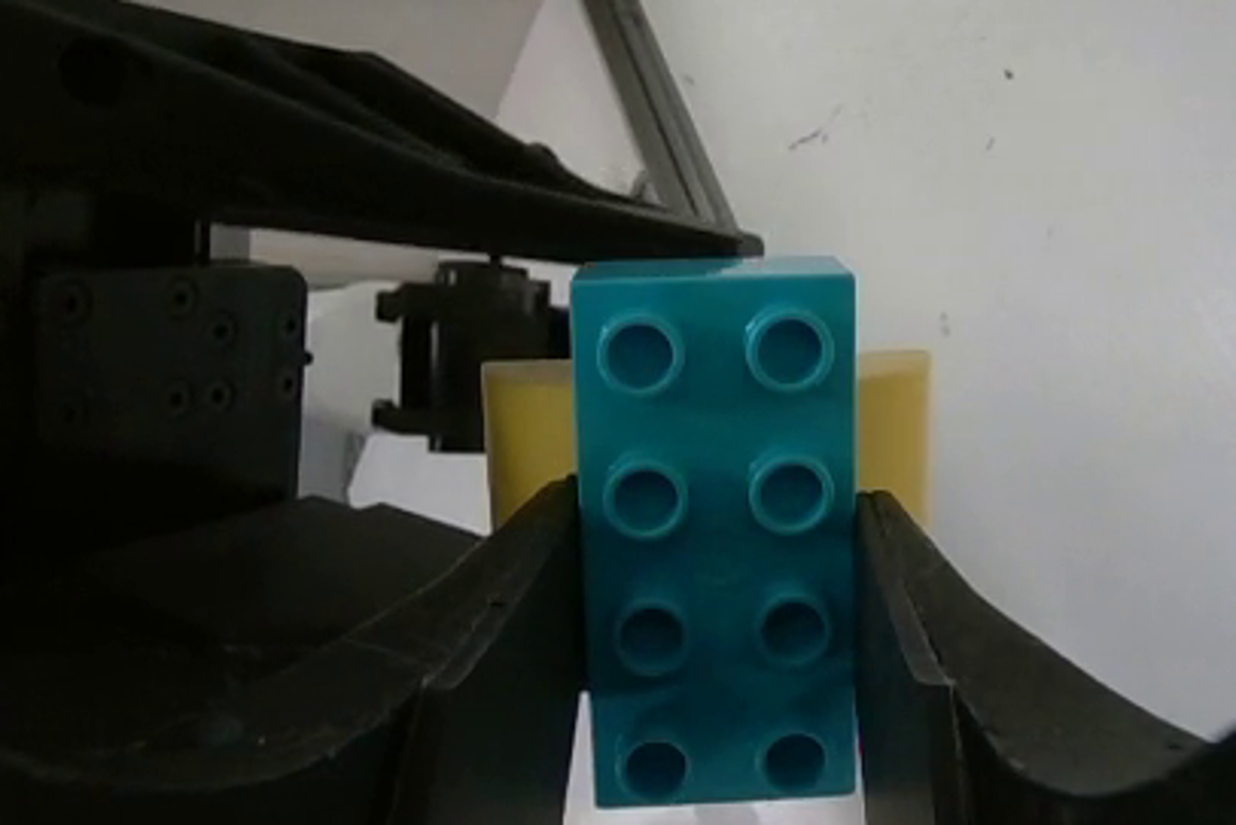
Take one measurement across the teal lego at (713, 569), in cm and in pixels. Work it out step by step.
Physical span ≈ 6.1 cm
Edges: (713, 263), (713, 799)
Span in pixels = 799 - 263 = 536 px
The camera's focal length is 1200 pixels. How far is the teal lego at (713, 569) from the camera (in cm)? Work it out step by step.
Distance from the camera = focal length · physical span / span in pixels = 1200 · 6.1 / 536 = 13.7 cm
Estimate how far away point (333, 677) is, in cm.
8.6
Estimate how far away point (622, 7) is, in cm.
69.9
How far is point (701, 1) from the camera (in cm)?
61.4
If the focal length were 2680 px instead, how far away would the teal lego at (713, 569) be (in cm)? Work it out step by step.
Distance from the camera = focal length · physical span / span in pixels = 2680 · 6.1 / 536 = 30.5 cm
